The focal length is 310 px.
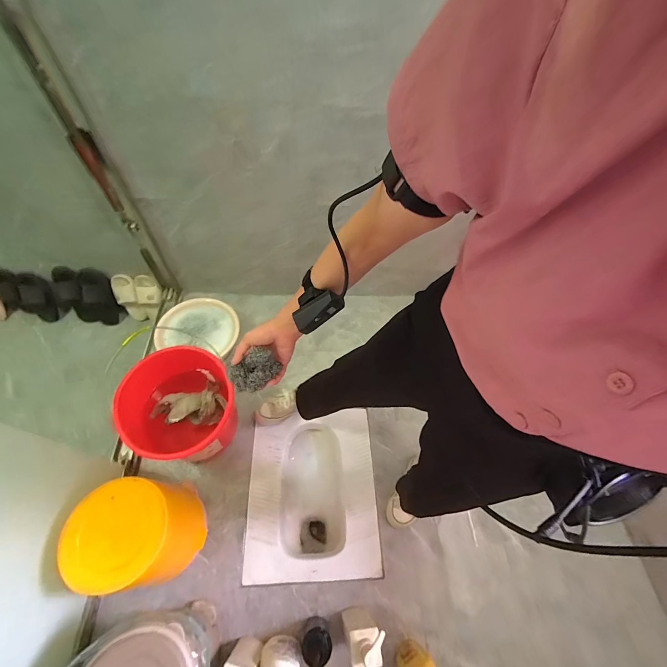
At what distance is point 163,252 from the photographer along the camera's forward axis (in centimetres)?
125.3

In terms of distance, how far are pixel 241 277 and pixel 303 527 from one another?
1.047 metres

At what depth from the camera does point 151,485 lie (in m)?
0.791

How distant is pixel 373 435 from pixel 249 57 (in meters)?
1.175

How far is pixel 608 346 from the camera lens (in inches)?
6.81

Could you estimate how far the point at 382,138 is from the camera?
36.06 inches

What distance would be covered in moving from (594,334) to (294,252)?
1.173 meters

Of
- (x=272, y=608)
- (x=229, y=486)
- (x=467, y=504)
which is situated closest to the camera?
(x=467, y=504)

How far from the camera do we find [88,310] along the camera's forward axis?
1.420m

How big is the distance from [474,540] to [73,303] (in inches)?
71.65

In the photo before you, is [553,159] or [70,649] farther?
[70,649]

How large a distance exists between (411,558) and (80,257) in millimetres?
1653

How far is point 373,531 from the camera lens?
40.12 inches

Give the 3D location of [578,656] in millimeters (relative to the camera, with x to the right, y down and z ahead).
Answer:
(754, 991, 961)

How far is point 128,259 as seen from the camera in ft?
4.471

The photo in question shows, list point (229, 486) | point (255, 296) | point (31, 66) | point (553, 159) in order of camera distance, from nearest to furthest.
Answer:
point (553, 159)
point (31, 66)
point (229, 486)
point (255, 296)

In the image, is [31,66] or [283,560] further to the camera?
[283,560]

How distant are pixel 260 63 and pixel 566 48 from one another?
894 mm

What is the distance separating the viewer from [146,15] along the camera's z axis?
637 millimetres

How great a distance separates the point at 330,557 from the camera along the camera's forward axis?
3.240 feet

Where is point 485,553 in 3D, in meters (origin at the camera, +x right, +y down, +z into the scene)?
(0.493, 0.712, 1.013)

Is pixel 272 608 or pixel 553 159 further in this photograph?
pixel 272 608

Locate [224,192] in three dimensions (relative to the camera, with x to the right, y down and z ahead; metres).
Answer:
(-0.367, -0.474, 1.054)
